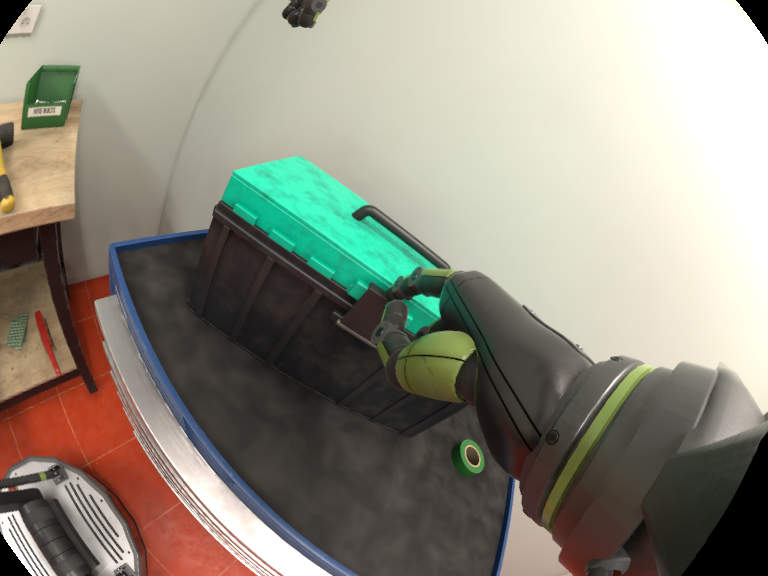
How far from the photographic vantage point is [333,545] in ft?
0.587

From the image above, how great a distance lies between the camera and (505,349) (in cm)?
7.9

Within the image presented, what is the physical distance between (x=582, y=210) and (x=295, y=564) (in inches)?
25.50

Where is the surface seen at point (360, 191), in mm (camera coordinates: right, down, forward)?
(-50, -207, 562)

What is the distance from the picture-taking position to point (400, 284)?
20.1cm

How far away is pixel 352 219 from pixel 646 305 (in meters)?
0.561

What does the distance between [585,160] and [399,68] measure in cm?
41.9

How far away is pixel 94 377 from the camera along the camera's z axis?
0.623 meters

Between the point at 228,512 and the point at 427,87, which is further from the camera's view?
the point at 427,87

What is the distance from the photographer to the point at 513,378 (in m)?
0.071

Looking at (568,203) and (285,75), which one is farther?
(285,75)

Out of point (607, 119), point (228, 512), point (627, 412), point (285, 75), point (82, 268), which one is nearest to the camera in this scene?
point (627, 412)

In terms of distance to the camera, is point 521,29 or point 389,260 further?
point 521,29

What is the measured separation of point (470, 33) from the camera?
1.226 feet

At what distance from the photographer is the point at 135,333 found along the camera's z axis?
203mm

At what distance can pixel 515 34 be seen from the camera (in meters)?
0.338

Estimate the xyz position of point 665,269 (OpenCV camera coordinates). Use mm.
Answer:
(543, -36, 328)

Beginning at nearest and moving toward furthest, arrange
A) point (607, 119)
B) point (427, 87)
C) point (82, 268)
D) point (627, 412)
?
point (627, 412) → point (607, 119) → point (427, 87) → point (82, 268)

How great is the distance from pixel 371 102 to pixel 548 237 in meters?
0.456

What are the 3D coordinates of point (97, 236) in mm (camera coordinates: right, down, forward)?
(-1305, -235, 741)

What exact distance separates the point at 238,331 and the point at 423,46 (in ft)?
2.073

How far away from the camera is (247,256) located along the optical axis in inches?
8.74

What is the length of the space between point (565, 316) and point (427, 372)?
1.557ft
